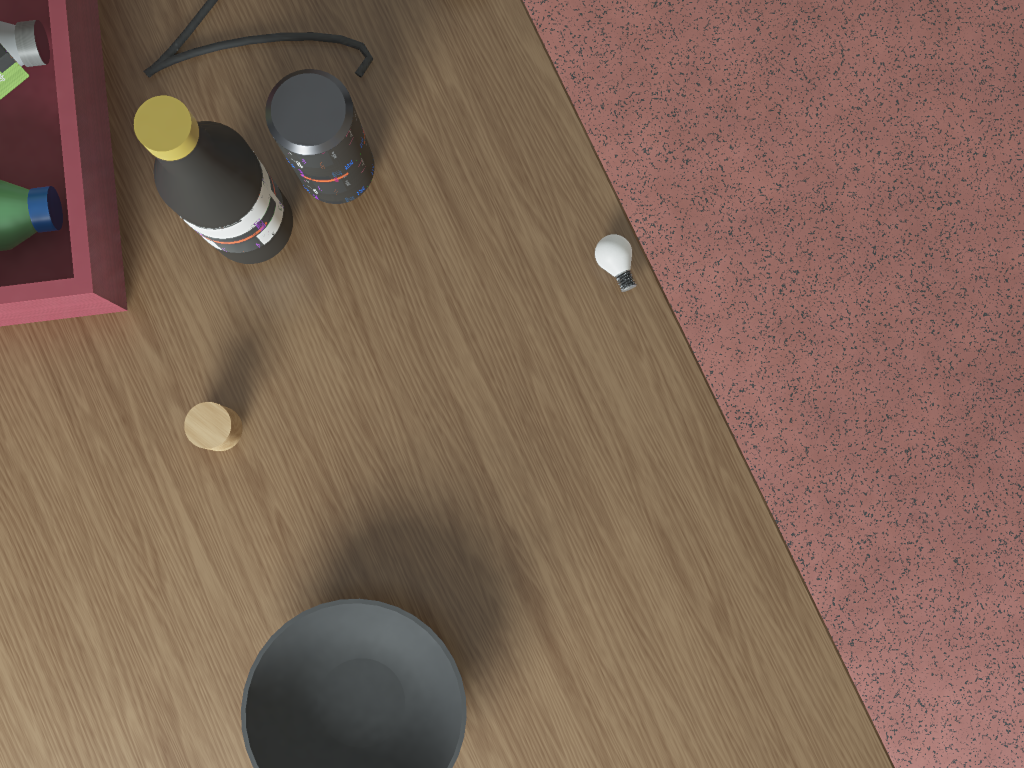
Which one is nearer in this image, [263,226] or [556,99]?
[263,226]

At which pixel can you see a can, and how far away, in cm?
(320, 135), 77.0 cm

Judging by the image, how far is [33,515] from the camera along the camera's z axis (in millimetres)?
881

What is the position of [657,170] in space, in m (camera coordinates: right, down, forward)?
(0.177, -0.260, 1.568)

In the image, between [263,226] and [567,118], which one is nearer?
[263,226]

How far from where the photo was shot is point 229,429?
85.0 centimetres

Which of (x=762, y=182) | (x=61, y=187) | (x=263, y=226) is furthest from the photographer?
(x=762, y=182)

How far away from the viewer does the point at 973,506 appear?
1.531 metres

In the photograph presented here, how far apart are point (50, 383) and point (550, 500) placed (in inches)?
13.95

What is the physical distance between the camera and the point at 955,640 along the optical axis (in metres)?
1.515

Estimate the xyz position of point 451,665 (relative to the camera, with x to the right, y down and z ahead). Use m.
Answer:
(-0.039, 0.180, 0.826)

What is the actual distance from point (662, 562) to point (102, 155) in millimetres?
473

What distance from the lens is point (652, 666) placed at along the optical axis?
2.863 feet

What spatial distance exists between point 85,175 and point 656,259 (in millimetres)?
852

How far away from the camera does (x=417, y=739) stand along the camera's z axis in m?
0.858

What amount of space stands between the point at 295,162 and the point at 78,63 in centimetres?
17.5

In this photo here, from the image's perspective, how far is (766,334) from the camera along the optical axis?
5.084ft

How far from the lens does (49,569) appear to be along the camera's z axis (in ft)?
2.878
